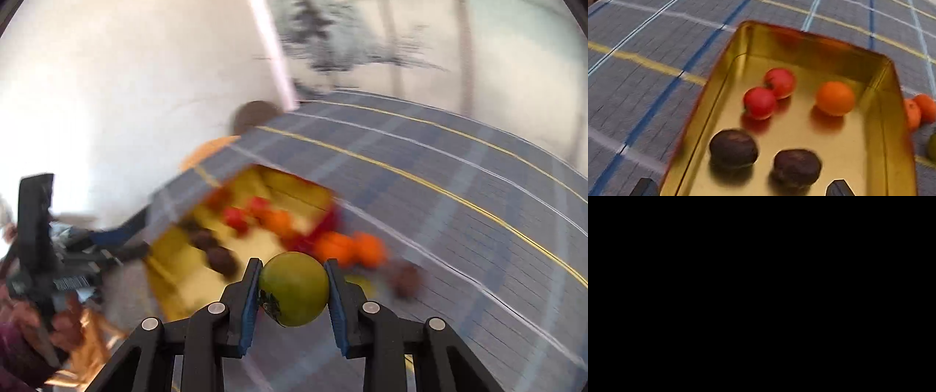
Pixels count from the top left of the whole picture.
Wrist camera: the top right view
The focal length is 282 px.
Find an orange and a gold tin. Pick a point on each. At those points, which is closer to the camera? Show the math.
Orange: at (835, 98), depth ≈ 26.1 cm
Gold tin: at (896, 164), depth ≈ 21.7 cm
Comparison: 21.7 < 26.1
Answer: gold tin
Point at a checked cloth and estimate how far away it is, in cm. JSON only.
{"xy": [602, 72], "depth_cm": 29.6}
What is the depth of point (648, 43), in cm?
33.7
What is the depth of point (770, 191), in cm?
21.9
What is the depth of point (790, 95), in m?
0.282
